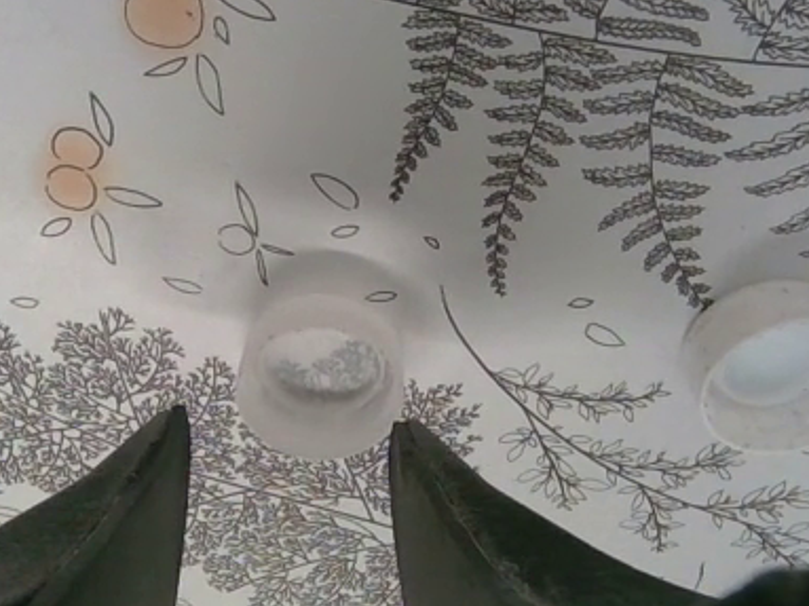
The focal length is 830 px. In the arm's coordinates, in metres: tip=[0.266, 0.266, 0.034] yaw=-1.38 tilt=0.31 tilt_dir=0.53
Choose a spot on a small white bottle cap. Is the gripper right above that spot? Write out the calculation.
Small white bottle cap: pixel (784, 364)
Going straight down, the gripper lands at: (301, 359)
Gap right in the picture ≈ 0.088 m
Gap up in the picture ≈ 0.011 m
Picture right, in the arm's axes = (cos(yaw), sin(yaw)) = (cos(-1.38), sin(-1.38)) = (0.190, -0.982)
Picture up, in the arm's axes = (-sin(yaw), cos(yaw)) = (0.982, 0.190)
Move = gap right × picture right + gap up × picture up = 0.088 × (0.190, -0.982) + 0.011 × (0.982, 0.190) = (0.028, -0.084) m
New position = tip + move = (0.266, 0.266) + (0.028, -0.084) = (0.294, 0.182) m
Length of the move = √(0.028² + (-0.084)²) = 0.089 m
Lined up (within 0.02 m)? 0.089 ≥ 0.02, so no
